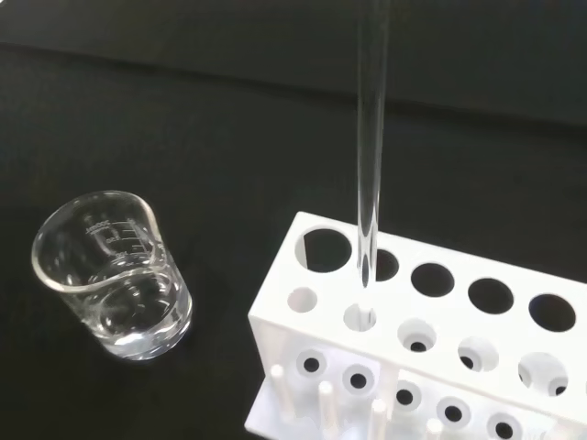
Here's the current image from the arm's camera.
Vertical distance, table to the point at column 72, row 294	3.7 inches
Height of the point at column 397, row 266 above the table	3.3 inches
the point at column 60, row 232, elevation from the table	3.5 inches
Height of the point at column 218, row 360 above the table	0.0 inches
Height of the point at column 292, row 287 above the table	3.5 inches
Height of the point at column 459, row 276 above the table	3.4 inches
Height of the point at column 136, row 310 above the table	2.4 inches
